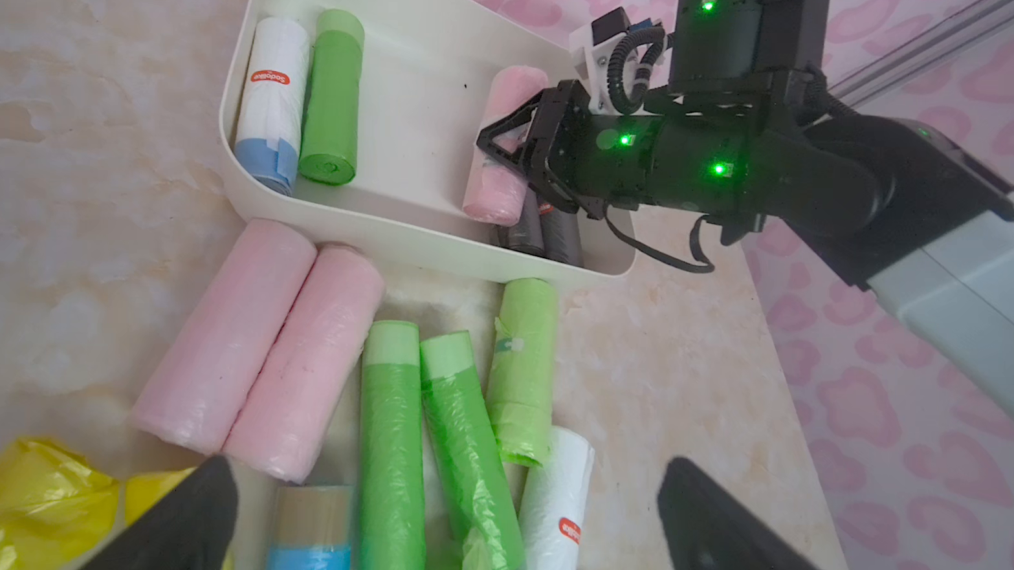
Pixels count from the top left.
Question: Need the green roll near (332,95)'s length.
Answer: 149 millimetres.

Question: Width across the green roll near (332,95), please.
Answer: 40 millimetres.

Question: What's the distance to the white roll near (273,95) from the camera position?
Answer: 315 millimetres.

